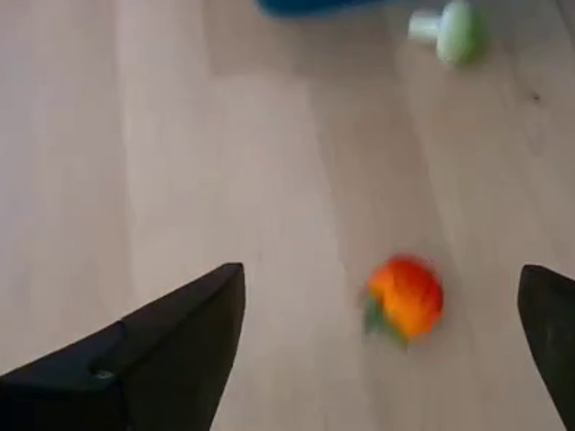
TCP to the small orange-red toy fruit along tool axis: 0.059 m
required lateral move for the small orange-red toy fruit: right
the small orange-red toy fruit offset above or below gripper aim (wrist camera): 0.038 m down
